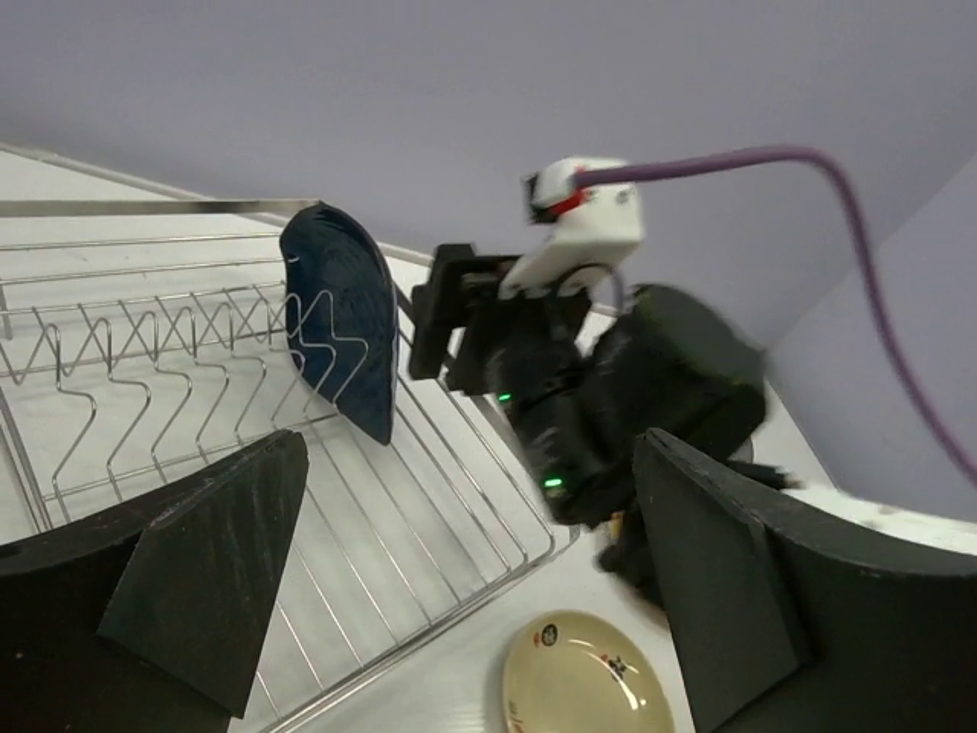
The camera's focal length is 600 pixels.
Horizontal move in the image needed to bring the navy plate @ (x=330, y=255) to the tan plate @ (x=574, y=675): right.
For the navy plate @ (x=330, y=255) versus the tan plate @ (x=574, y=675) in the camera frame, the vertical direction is up.
